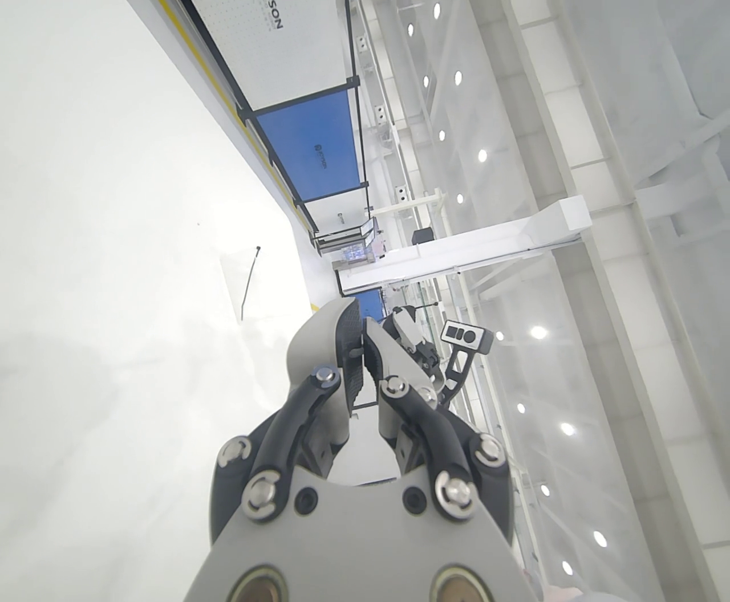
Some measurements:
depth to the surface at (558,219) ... 8.2 feet
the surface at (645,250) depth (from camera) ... 7.6 feet
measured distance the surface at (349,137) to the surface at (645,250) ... 9.6 feet
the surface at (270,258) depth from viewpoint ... 1.7 feet
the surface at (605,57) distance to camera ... 7.1 feet
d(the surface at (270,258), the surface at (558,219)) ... 9.9 feet
